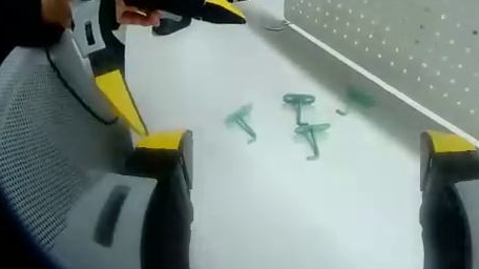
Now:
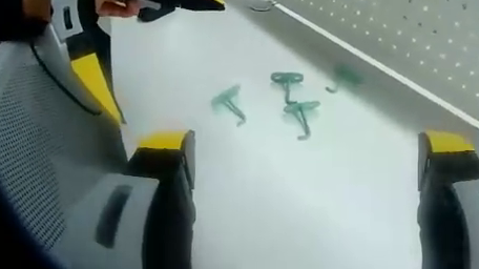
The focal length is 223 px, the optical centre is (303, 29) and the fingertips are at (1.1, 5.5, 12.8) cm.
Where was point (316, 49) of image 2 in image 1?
[329, 72]
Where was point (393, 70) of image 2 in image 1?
[404, 95]
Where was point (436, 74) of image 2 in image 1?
[446, 98]
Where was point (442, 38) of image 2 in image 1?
[453, 63]
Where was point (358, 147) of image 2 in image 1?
[366, 169]
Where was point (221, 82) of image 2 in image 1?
[235, 100]
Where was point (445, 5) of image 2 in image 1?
[456, 31]
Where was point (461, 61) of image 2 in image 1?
[470, 86]
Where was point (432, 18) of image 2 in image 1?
[443, 44]
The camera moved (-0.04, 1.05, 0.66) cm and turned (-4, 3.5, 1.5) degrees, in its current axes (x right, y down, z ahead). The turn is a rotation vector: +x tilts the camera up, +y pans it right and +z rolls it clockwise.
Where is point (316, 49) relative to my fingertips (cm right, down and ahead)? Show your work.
Match in image 1: (329, 72)
Lens distortion: small
With the camera's turn undone = (329, 72) rotated by (4, -3.5, -1.5) degrees = (316, 55)
Disparity in y = 55 - 49 = 6 px, too small to triangulate
Depth by eye ≈ 38.3 cm
Right of the camera = (x - centre x) * depth / focal length = (316 - 303) * 38.3 / 223 = 2.2 cm
Down from the camera = (y - centre y) * depth / focal length = (49 - 29) * 38.3 / 223 = 3.4 cm
From the fingertips = (right, down, depth) - fingertips = (2.2, 3.4, 38.3) - (1.1, 5.5, 12.8) = (1.1, -2.1, 25.5) cm
Between the fingers? no
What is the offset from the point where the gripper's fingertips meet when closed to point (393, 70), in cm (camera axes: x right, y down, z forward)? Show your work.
Match in image 1: (404, 95)
Lens distortion: too large to triangulate
Depth by eye ≈ 33.5 cm
Right of the camera ≈ 14.5 cm
Down from the camera ≈ 6.7 cm
From the fingertips = (right, down, depth) - fingertips = (14.5, 6.7, 33.5) - (1.1, 5.5, 12.8) = (13.4, 1.2, 20.7) cm
Between the fingers? no
